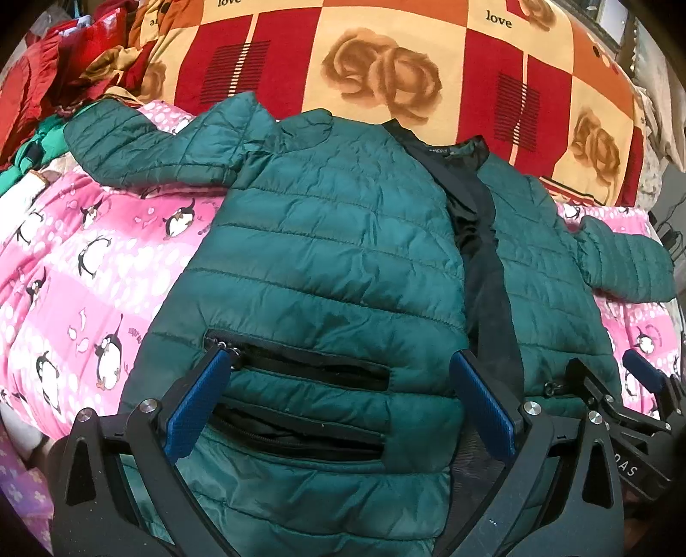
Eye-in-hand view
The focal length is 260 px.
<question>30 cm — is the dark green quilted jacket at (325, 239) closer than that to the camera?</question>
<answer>Yes</answer>
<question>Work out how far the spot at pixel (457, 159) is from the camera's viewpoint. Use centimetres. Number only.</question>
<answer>33.0</answer>
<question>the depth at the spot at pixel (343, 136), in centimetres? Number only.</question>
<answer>31.5</answer>
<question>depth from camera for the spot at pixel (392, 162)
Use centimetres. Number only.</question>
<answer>28.9</answer>
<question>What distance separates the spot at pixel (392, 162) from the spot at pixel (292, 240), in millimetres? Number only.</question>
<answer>177</answer>
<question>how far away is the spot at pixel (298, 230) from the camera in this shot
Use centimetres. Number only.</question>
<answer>19.7</answer>
